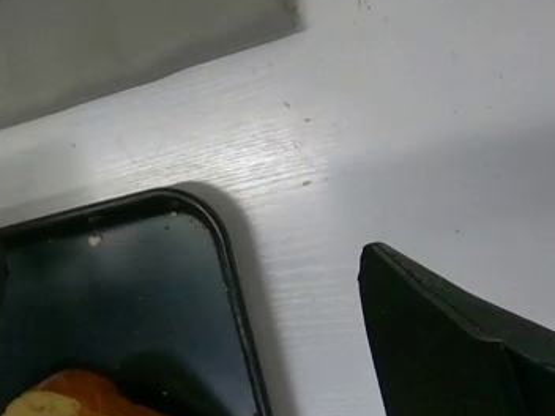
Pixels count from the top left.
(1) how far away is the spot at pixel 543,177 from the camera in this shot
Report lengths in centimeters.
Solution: 31.2 centimeters
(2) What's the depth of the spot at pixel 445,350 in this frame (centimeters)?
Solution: 10.2 centimeters
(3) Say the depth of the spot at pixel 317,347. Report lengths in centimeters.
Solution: 35.0 centimeters
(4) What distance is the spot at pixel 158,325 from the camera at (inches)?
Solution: 14.6 inches
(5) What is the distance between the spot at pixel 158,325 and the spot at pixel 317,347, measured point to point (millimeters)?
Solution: 96 millimeters
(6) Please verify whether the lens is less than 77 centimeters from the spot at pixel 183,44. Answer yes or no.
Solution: yes
